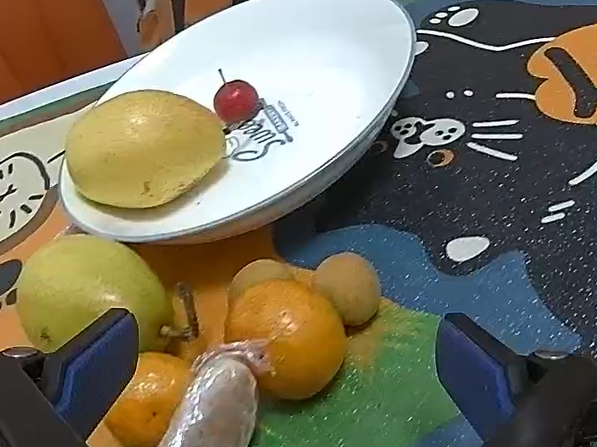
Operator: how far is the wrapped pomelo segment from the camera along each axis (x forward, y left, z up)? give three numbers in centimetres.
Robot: (19.4, 2.6, -8.2)
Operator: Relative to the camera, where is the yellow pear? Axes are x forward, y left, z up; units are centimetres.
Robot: (30.6, 6.9, 1.0)
